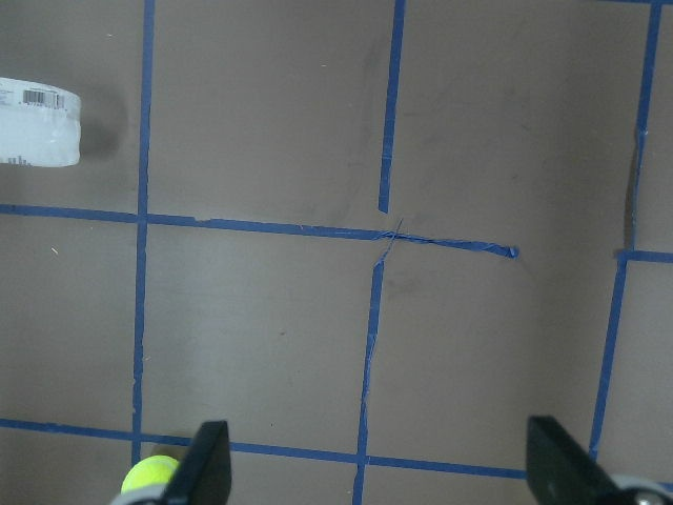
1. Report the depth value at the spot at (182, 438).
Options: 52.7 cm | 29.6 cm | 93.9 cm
52.7 cm
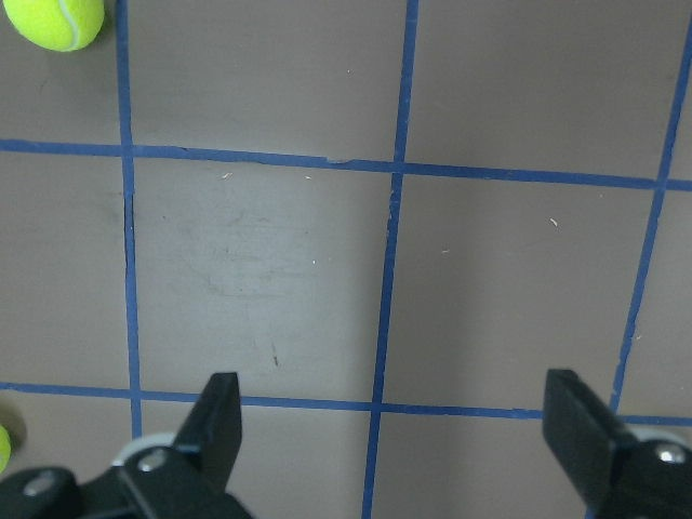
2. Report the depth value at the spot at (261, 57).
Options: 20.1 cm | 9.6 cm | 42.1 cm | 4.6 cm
42.1 cm
